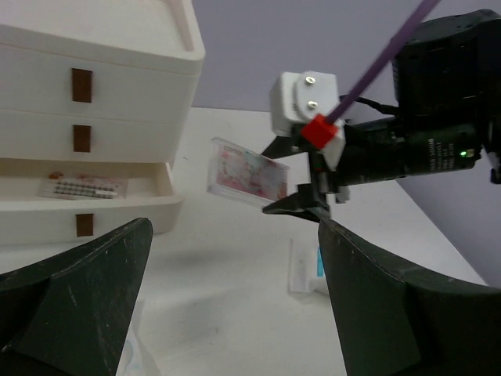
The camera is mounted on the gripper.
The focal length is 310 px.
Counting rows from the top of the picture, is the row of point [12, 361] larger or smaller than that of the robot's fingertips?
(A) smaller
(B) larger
(B) larger
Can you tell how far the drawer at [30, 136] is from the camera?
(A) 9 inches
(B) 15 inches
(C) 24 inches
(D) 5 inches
(B) 15 inches
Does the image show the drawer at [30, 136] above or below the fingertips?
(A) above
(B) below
(A) above
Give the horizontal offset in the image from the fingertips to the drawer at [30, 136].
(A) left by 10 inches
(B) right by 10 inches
(A) left by 10 inches
